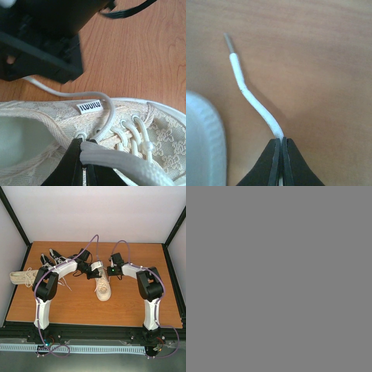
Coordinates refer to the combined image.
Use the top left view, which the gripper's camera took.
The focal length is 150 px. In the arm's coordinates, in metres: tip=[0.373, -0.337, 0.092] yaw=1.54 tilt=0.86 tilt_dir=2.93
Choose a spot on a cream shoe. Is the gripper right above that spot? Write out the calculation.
Cream shoe: pixel (170, 136)
Where the gripper would land: (84, 148)
Gap right in the picture ≈ 0.095 m
Gap up in the picture ≈ 0.015 m
Picture right, in the arm's axes = (cos(yaw), sin(yaw)) = (cos(1.54), sin(1.54)) = (0.031, 1.000)
Picture up, in the arm's axes = (-sin(yaw), cos(yaw)) = (-1.000, 0.031)
Move = gap right · picture right + gap up · picture up = 0.095 · (0.031, 1.000) + 0.015 · (-1.000, 0.031) = (-0.012, 0.095) m
Target = tip + move = (0.373, -0.337) + (-0.012, 0.095) = (0.361, -0.242) m
Distance to move = √((-0.012)² + 0.095²) = 0.096 m
Lined up (within 0.02 m)? 0.096 ≥ 0.02, so no
